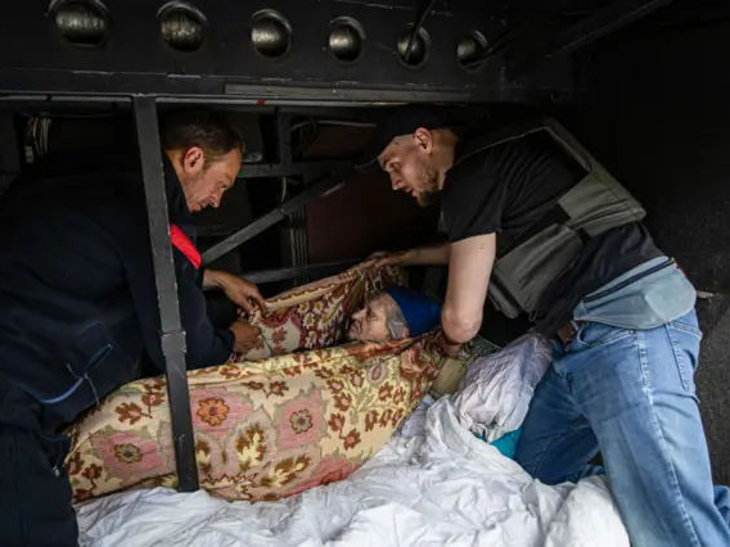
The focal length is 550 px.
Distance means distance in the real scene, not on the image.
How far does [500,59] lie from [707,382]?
4.29ft

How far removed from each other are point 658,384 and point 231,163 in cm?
137

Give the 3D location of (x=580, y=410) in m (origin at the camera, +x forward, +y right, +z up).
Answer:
(1.67, 0.65, -0.41)

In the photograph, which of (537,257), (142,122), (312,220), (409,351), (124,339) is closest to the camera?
(142,122)

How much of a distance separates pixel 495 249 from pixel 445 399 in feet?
2.12

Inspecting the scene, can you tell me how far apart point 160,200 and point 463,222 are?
0.80m

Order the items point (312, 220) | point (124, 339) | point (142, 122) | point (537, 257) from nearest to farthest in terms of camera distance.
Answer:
1. point (142, 122)
2. point (124, 339)
3. point (537, 257)
4. point (312, 220)

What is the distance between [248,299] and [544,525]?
52.8 inches

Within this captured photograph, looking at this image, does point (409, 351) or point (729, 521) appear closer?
point (729, 521)

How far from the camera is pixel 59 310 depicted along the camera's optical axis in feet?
4.23

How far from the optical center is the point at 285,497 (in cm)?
174

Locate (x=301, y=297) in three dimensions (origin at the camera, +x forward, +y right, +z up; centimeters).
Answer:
(234, -27, -10)

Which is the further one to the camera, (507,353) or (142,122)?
(507,353)

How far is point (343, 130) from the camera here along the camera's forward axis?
8.17 ft

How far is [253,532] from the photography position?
1.46m

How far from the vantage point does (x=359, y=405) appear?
1872 mm

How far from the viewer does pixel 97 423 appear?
4.94ft

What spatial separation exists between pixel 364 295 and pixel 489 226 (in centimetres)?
101

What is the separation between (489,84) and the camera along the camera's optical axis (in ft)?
5.10

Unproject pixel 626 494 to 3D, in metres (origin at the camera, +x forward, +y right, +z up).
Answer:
(1.51, 0.72, -0.61)

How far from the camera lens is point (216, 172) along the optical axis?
167 cm

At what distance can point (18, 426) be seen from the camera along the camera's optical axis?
123 centimetres

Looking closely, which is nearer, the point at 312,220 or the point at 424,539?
the point at 424,539
